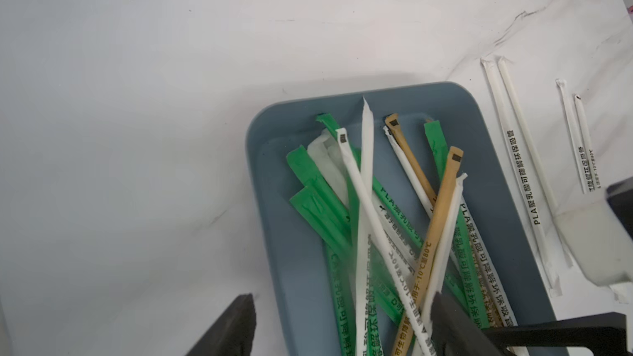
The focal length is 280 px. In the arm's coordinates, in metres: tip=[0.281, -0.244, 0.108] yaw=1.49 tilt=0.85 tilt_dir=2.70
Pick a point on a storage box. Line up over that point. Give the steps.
Storage box: pixel (294, 290)
Going straight down, the gripper lands at: (289, 284)
Error right in the picture ≈ 0.003 m
Error up in the picture ≈ -0.004 m
Picture right, in the arm's axes = (cos(yaw), sin(yaw)) = (cos(1.49), sin(1.49)) = (0.081, 0.997)
Picture up, in the arm's axes = (-sin(yaw), cos(yaw)) = (-0.997, 0.081)
Move = error right × picture right + error up × picture up = 0.003 × (0.081, 0.997) + (-0.004) × (-0.997, 0.081) = (0.004, 0.003) m
New position = tip + move = (0.281, -0.244) + (0.004, 0.003) = (0.285, -0.241) m
Distance to move = √(0.004² + 0.003²) = 0.005 m
Lined up to begin with (within 0.02 m)? 0.005 < 0.02, so yes
